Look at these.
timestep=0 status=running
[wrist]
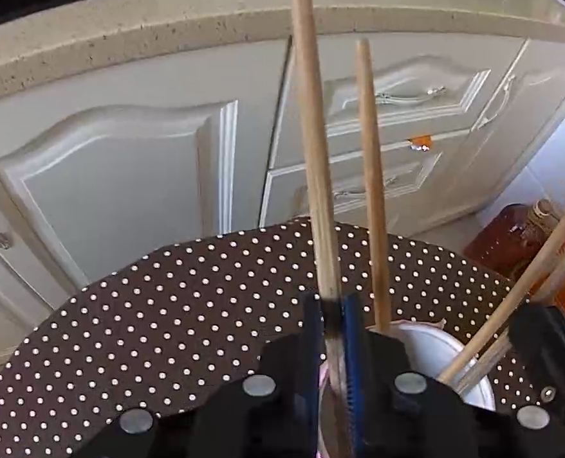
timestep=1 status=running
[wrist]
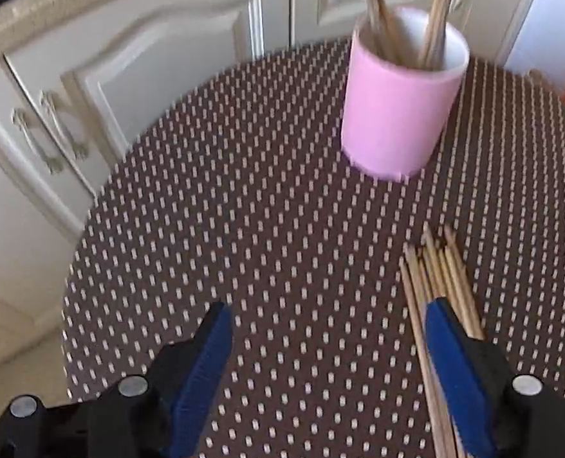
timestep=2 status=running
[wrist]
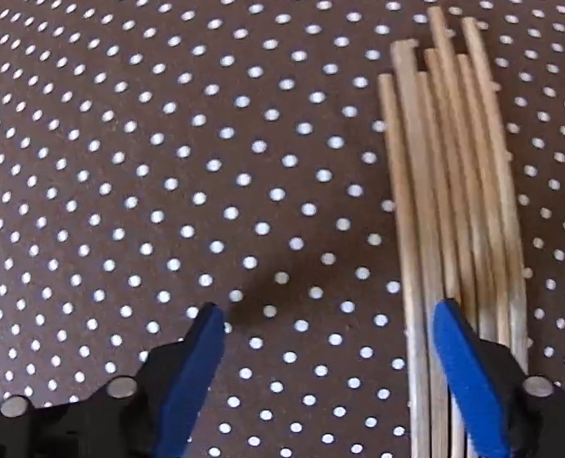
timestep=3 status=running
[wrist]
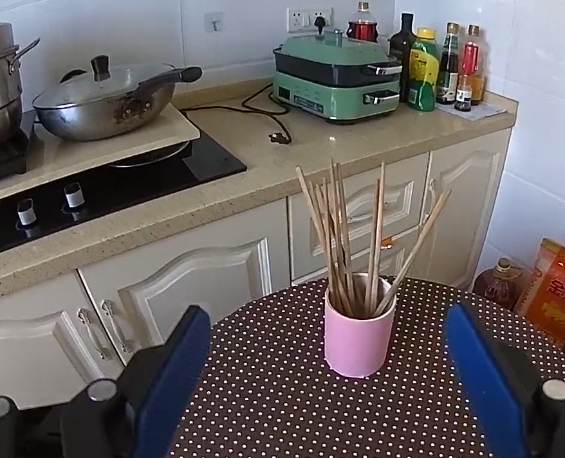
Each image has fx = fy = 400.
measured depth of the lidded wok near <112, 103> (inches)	24.7
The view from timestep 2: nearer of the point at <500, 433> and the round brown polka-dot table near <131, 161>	point at <500, 433>
